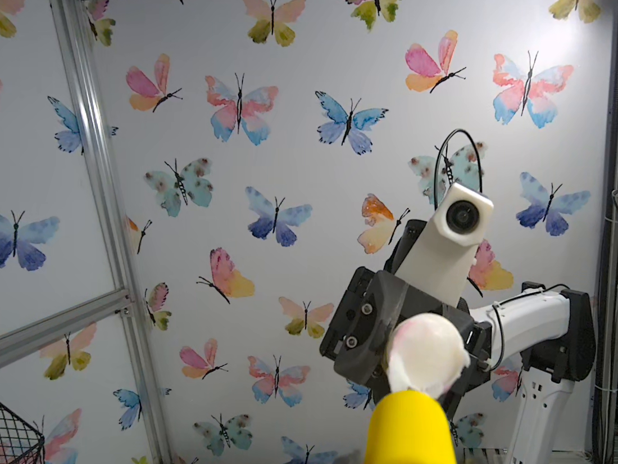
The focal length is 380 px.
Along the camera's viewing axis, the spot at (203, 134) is 0.858 meters out.
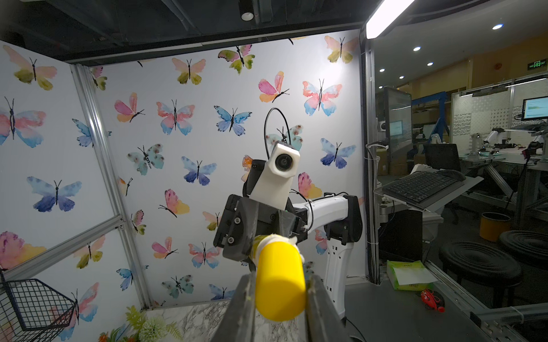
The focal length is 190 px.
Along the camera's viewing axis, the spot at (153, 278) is 0.888 meters out.
